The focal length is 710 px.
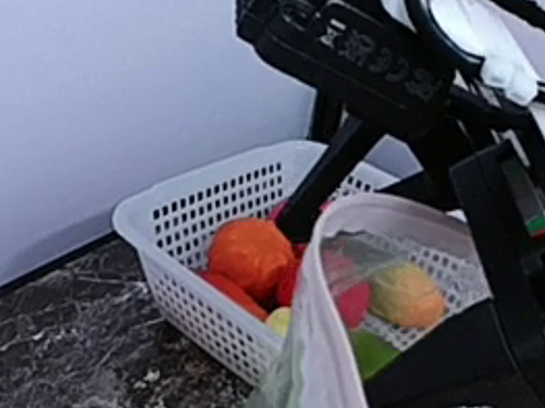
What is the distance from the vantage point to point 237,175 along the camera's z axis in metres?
0.67

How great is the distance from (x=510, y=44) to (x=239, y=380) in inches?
18.16

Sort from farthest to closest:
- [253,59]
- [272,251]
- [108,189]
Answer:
1. [253,59]
2. [108,189]
3. [272,251]

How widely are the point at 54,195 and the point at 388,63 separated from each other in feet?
1.92

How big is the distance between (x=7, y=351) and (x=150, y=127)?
0.961 feet

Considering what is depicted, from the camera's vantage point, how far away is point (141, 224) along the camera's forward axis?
0.60 metres

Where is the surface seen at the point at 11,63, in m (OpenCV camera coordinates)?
(-0.228, -0.123, 0.585)

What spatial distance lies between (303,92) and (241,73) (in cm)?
14.3

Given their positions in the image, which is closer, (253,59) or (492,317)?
(492,317)

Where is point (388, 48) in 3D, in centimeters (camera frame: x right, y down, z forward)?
(2.5, -3.4, 15.1)

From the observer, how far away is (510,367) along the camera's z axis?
5.74 inches

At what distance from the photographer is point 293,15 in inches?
5.82

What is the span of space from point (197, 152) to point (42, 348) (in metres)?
0.34

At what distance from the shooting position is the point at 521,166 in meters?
0.17

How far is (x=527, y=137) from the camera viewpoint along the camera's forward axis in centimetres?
17.4

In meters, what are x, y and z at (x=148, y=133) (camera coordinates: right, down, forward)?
(-0.134, -0.076, 0.758)

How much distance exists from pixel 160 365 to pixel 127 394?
42 millimetres

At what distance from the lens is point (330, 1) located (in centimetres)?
14.6

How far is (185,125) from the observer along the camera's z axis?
801 millimetres

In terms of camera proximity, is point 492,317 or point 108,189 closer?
point 492,317

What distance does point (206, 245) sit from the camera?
2.173 feet

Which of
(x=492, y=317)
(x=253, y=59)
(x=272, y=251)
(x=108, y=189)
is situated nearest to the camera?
(x=492, y=317)
